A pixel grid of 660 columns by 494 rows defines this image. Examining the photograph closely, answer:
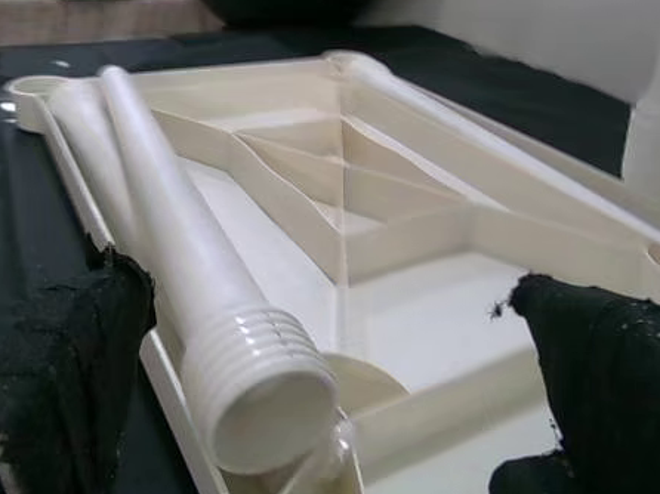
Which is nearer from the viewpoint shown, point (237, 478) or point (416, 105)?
point (237, 478)

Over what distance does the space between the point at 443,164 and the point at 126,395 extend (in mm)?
441

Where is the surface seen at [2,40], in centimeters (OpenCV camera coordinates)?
(-57.5, -36.2, 102.3)

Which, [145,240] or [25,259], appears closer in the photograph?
[145,240]

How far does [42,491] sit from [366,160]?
429 millimetres

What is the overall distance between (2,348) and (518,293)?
8.0cm

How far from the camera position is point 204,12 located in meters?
1.079

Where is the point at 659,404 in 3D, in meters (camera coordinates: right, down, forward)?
(0.037, 0.018, 0.072)

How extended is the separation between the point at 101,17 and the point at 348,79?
0.678m

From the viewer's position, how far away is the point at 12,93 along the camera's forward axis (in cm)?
51.1

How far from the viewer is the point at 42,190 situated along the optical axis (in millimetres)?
429

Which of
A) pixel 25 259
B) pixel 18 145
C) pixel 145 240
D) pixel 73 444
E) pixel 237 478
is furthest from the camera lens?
pixel 18 145

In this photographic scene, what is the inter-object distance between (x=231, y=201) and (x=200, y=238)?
15.6 cm

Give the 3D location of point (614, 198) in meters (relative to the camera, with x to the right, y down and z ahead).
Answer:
(0.184, -0.031, 0.400)

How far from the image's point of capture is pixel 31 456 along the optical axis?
0.062 m

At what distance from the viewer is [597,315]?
0.277 ft

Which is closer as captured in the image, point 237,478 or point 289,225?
point 237,478

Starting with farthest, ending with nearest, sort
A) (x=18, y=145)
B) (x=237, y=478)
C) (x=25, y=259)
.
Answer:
(x=18, y=145) → (x=25, y=259) → (x=237, y=478)

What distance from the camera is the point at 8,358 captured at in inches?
2.65

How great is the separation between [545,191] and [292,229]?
181 mm

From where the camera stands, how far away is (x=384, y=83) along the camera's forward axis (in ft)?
1.904

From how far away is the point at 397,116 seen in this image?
554 millimetres

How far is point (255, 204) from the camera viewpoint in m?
0.423
